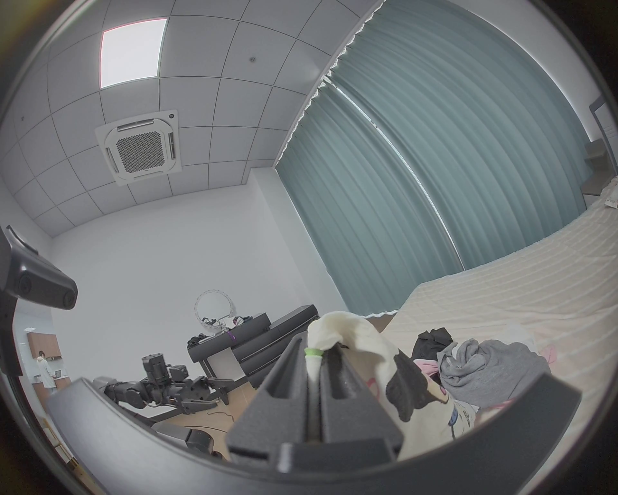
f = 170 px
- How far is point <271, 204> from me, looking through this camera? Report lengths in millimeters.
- 2506 millimeters
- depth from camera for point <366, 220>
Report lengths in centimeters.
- 176.9 centimeters
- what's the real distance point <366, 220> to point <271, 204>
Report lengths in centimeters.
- 146.5 centimeters
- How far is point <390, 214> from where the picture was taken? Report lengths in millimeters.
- 1522 millimeters
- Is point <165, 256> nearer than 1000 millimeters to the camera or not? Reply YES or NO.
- NO
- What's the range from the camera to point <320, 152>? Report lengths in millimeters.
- 1954 millimeters
